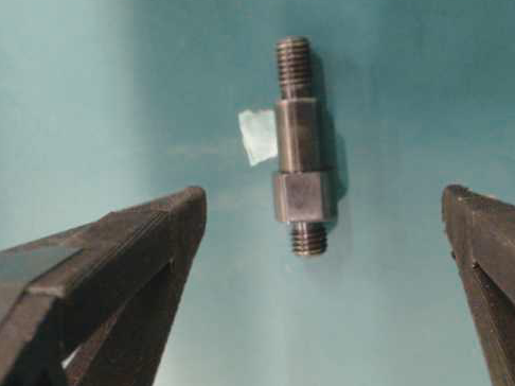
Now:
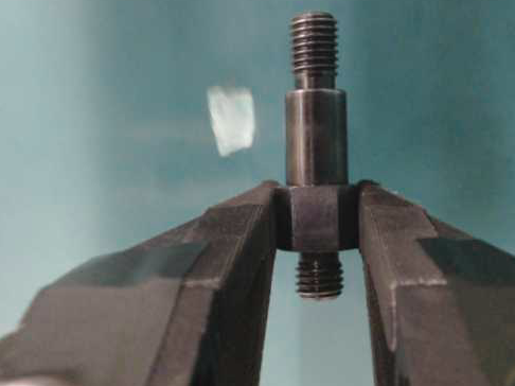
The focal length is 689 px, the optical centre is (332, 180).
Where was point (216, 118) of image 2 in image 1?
[245, 133]
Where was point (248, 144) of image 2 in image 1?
[274, 154]
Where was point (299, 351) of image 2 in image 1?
[324, 328]
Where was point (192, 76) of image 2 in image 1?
[222, 97]
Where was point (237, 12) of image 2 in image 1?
[260, 38]
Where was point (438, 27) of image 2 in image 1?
[440, 45]
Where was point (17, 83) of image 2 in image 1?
[69, 108]
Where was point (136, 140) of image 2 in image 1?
[176, 154]
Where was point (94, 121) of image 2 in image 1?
[139, 139]
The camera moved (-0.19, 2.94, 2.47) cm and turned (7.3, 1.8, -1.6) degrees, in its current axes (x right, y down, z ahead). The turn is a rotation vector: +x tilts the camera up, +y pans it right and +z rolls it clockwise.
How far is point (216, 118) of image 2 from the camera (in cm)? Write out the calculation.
Match in image 1: (245, 133)
Lens distortion: small
Without the rotation = (245, 133) rotated by (-7.3, -1.8, 1.6) degrees = (223, 218)
Shift in y = 218 − 118 = 100 px
Pixels from centre = 218 − 180 = 38 px
Depth = (focal length × move down − pixels from centre × move ahead) ÷ shift = (689 × 2.94 − 38 × 2.47) ÷ 100 = (2025.66 − 93.86) ÷ 100 = 1931.8 ÷ 100 = 19.3 cm
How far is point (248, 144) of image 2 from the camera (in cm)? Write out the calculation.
Match in image 1: (274, 154)
Lens distortion: small
Without the rotation = (274, 154) rotated by (-7.3, -1.8, 1.6) degrees = (251, 240)
Shift in y = 240 − 144 = 96 px
Pixels from centre = 240 − 180 = 60 px
Depth = (focal length × move down − pixels from centre × move ahead) ÷ shift = (689 × 2.94 − 60 × 2.47) ÷ 96 = (2025.66 − 148.2) ÷ 96 = 1877.46 ÷ 96 = 19.6 cm
